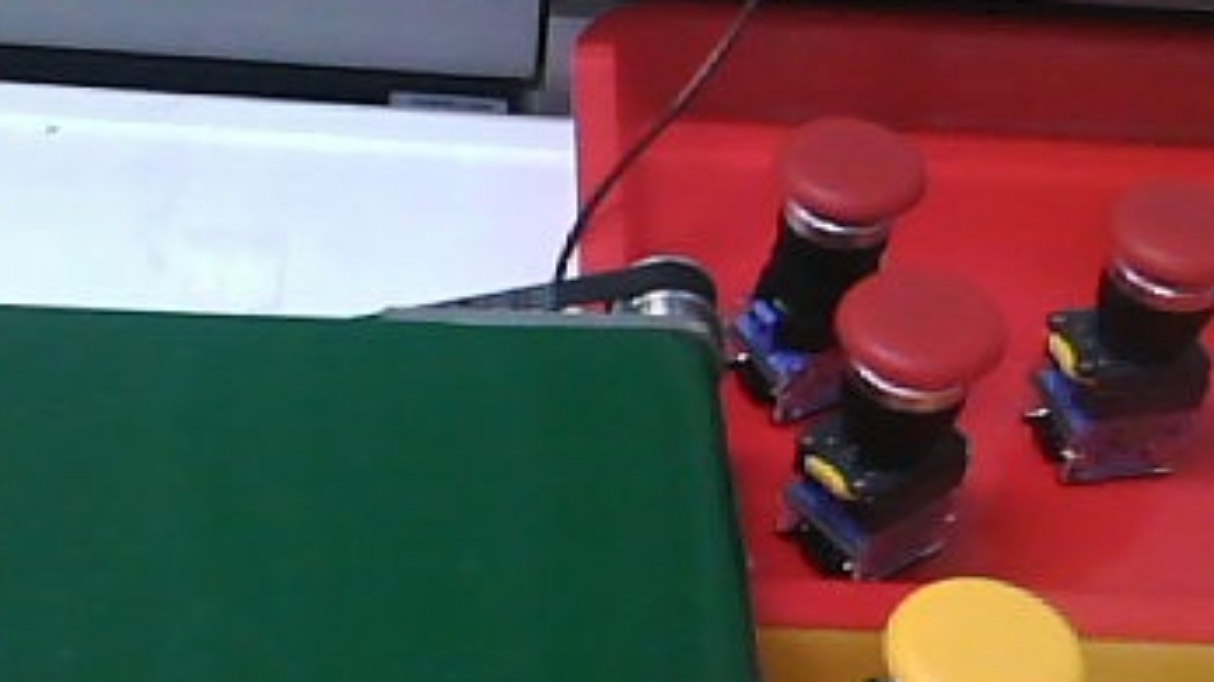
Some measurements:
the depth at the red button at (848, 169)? approximately 42.5 centimeters
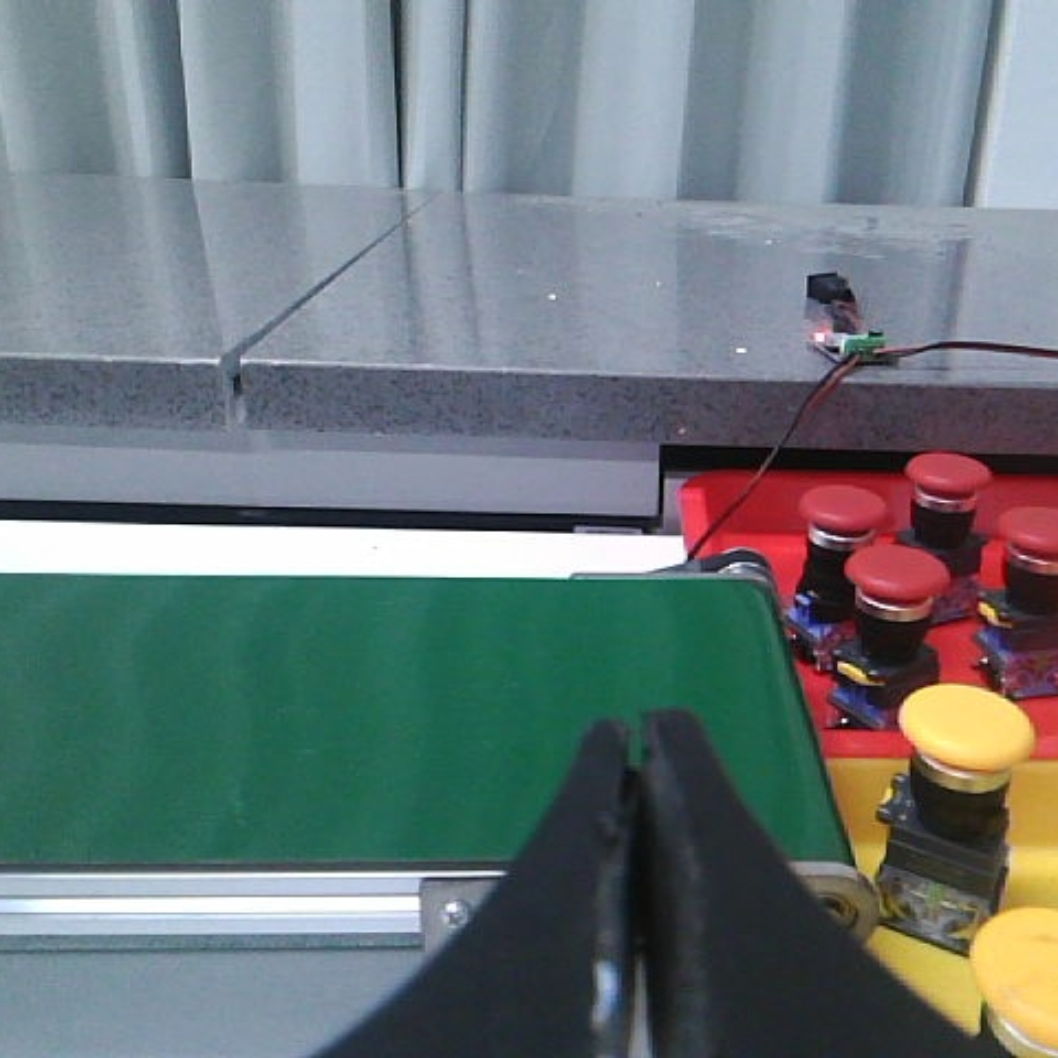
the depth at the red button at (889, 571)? approximately 40.3 centimeters
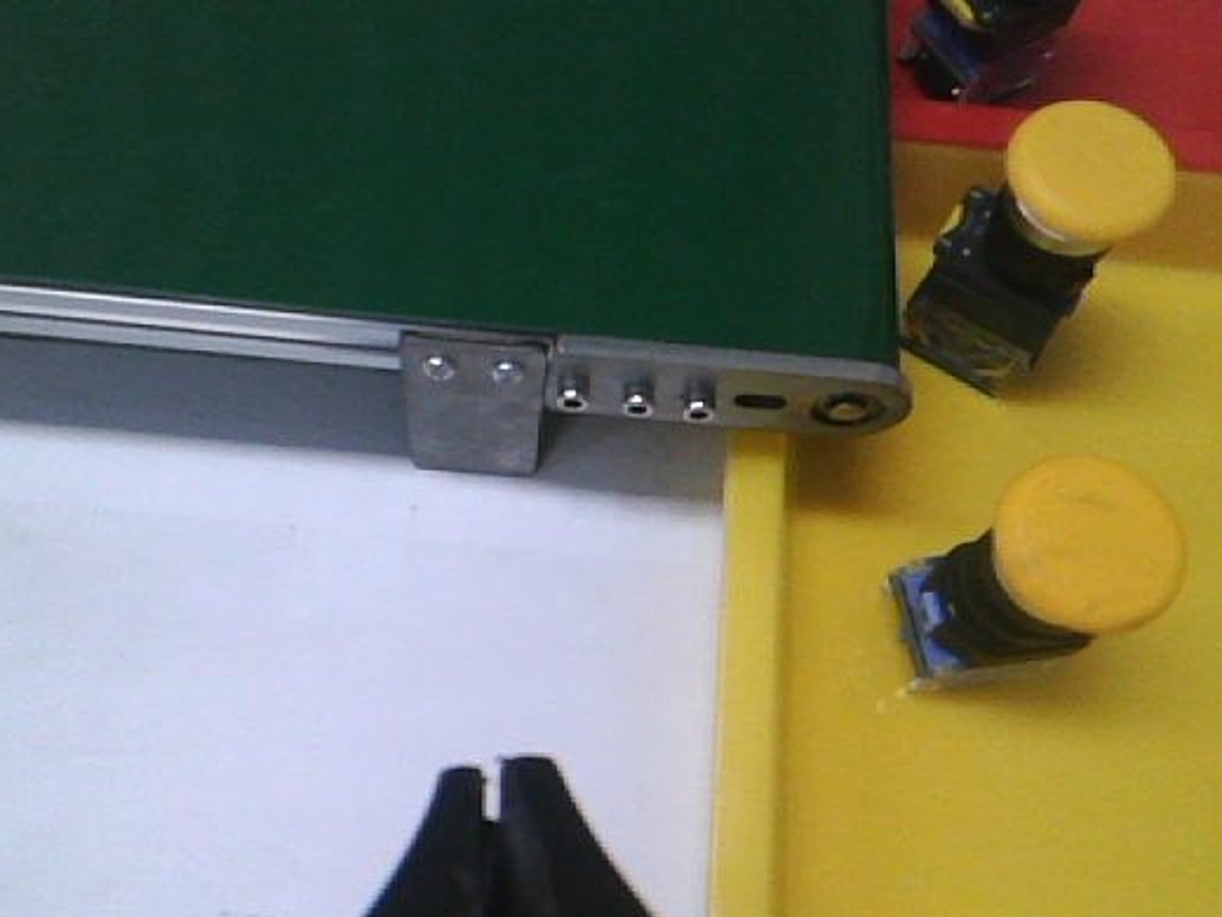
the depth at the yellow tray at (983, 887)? approximately 28.1 centimeters
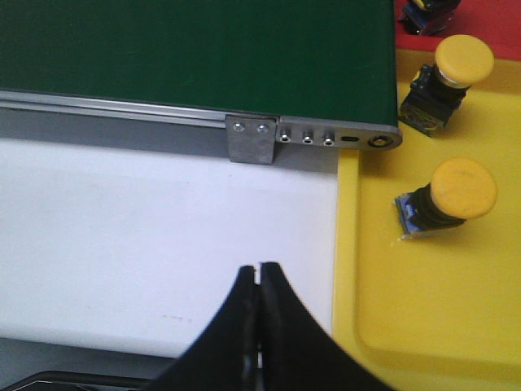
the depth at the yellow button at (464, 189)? approximately 23.3 centimeters
